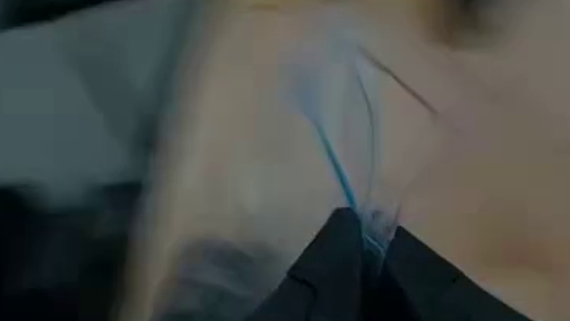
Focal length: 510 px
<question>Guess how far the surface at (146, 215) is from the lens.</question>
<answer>The surface at (146, 215) sits about 0.327 m away.</answer>
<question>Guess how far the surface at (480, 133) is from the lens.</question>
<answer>The surface at (480, 133) sits about 0.296 m away.</answer>
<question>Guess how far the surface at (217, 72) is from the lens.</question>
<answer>The surface at (217, 72) sits about 0.433 m away.</answer>
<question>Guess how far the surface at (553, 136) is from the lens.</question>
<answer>The surface at (553, 136) sits about 0.278 m away.</answer>
